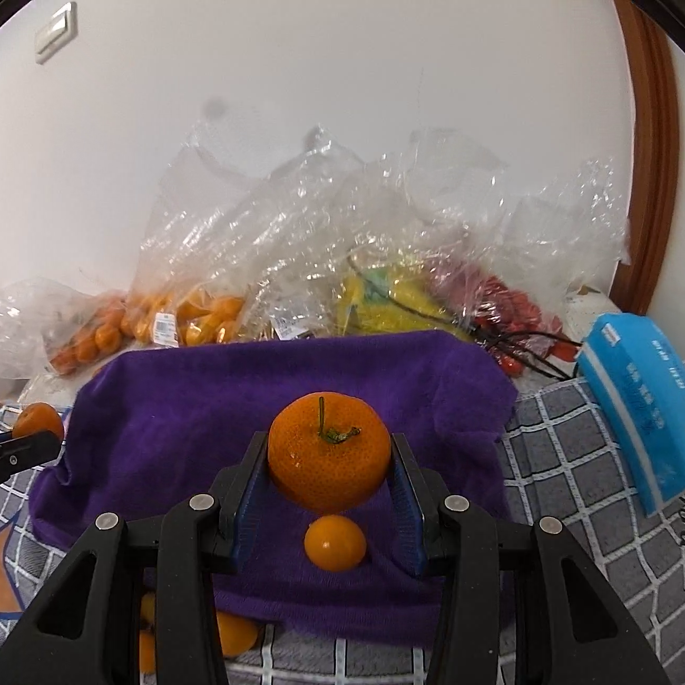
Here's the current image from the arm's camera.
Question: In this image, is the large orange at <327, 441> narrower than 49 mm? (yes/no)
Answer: yes

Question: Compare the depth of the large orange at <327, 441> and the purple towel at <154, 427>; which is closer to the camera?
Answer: The large orange is closer to the camera.

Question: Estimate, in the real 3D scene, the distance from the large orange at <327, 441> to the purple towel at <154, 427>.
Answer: ~9.1 in

